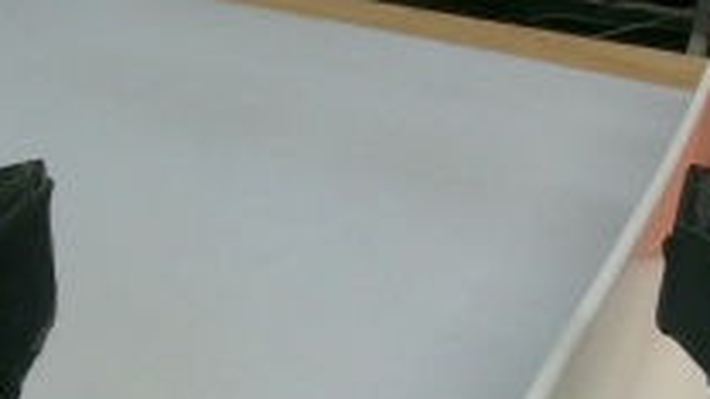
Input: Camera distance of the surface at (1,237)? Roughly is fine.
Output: Approx. 0.08 m.
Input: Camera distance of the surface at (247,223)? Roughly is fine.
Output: Approx. 0.33 m.
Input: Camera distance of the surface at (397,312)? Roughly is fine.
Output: Approx. 0.28 m.
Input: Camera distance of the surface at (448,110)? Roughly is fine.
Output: Approx. 0.41 m.
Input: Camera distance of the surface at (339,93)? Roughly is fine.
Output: Approx. 0.43 m.
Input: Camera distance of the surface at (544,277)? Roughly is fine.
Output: Approx. 0.29 m.
